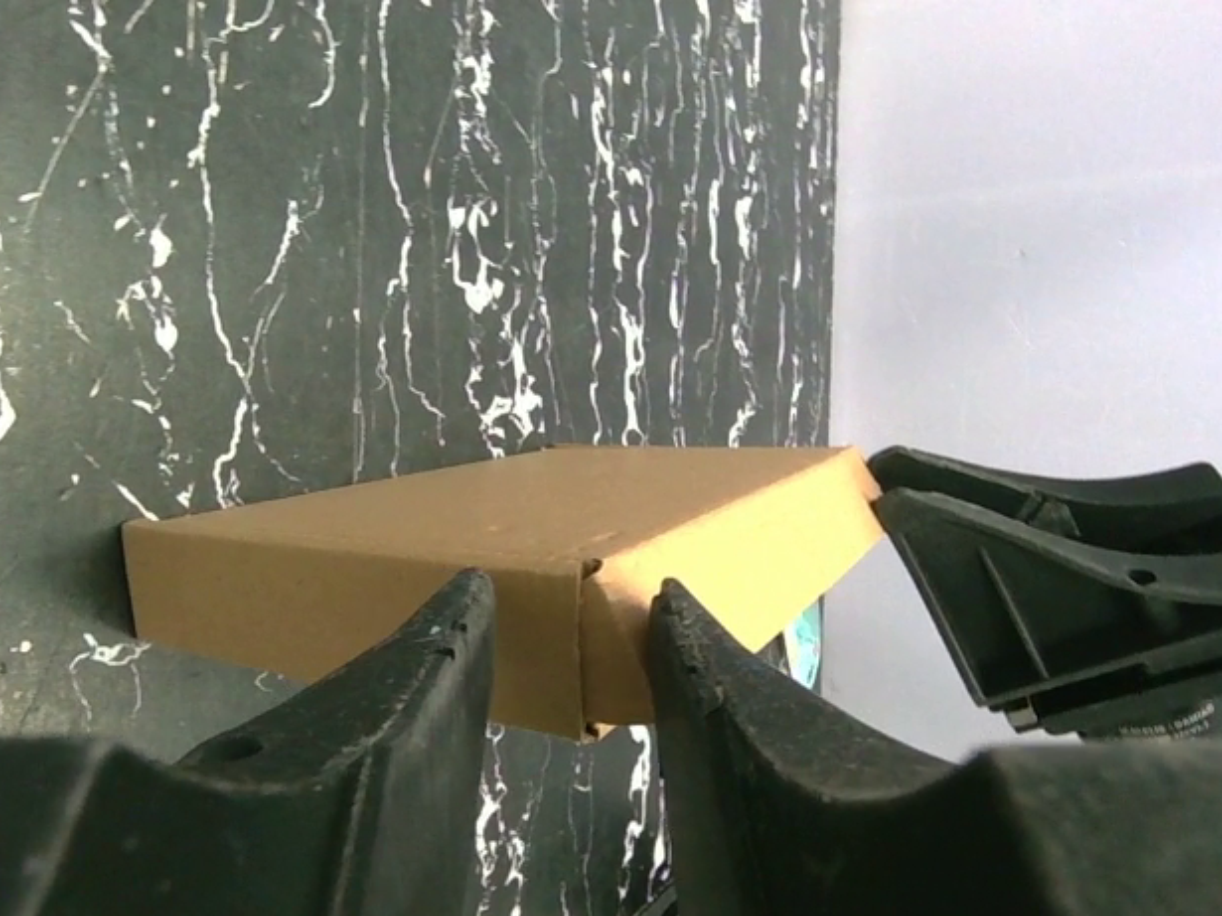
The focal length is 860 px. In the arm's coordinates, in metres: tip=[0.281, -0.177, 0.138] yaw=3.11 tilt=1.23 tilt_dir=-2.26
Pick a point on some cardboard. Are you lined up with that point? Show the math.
Cardboard: pixel (275, 585)
Spot straight below the gripper: (240, 557)
Gap right in the picture ≈ -0.004 m
Gap up in the picture ≈ -0.005 m
Picture right, in the arm's axes = (cos(yaw), sin(yaw)) = (cos(3.11), sin(3.11)) = (-1.000, 0.032)
Picture up, in the arm's axes = (-sin(yaw), cos(yaw)) = (-0.032, -1.000)
Move = gap right × picture right + gap up × picture up = -0.004 × (-1.000, 0.032) + (-0.005) × (-0.032, -1.000) = (0.004, 0.005) m
Target = tip + move = (0.281, -0.177) + (0.004, 0.005) = (0.285, -0.172) m
Distance to move = √(0.004² + 0.005²) = 0.006 m
Lined up (within 0.02 m)? 0.006 < 0.02, so yes
